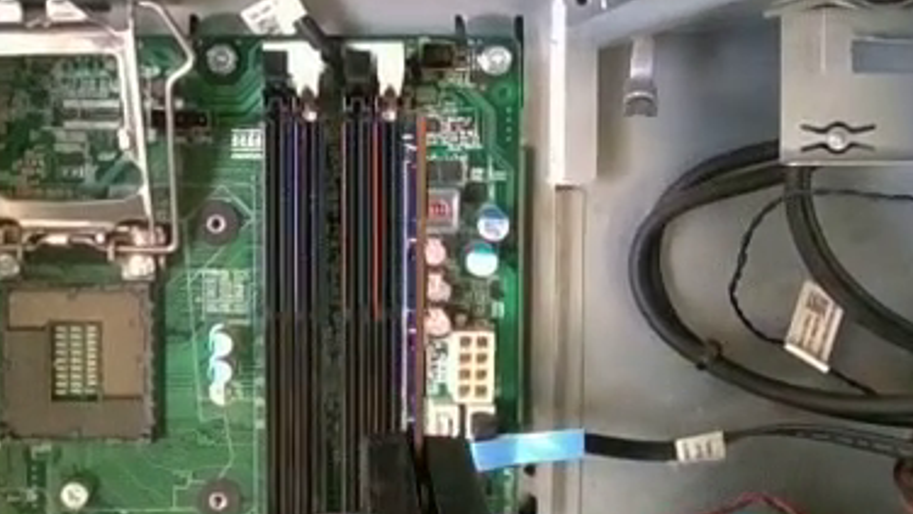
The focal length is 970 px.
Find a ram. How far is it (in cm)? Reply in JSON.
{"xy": [415, 278], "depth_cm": 24.8}
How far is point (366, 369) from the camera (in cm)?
25.1
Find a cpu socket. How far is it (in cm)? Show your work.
Position in the image: (69, 366)
Opposite edges: (75, 288), (75, 437)
Span in the image = 437 - 288 = 149 px
Real span: about 4.0 cm
Depth = focal length * real span / span in the image = 970 * 4.0 / 149 = 26.0 cm
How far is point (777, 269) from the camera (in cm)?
26.9
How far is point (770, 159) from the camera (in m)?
0.257
